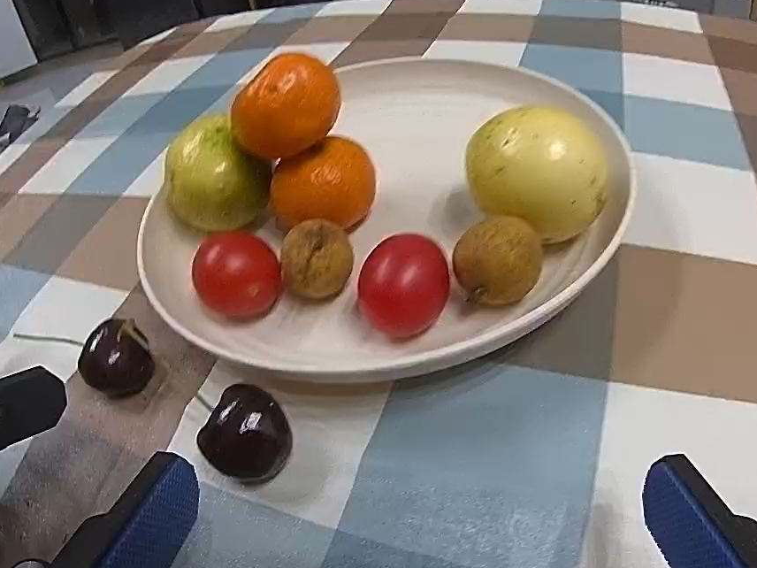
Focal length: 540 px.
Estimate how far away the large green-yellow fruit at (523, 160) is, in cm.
19.5
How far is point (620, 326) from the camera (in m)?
0.185
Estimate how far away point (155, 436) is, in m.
0.177
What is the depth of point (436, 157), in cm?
25.8
